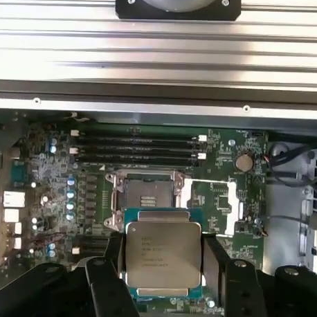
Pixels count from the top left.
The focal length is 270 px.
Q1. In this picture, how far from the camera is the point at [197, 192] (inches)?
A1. Somewhere near 13.2 in.

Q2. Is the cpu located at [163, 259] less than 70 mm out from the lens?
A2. No.

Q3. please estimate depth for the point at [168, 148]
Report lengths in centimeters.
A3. Maybe 33.1 cm.

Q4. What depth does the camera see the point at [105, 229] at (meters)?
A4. The point at [105, 229] sits about 0.327 m away.

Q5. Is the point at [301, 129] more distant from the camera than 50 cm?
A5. No.

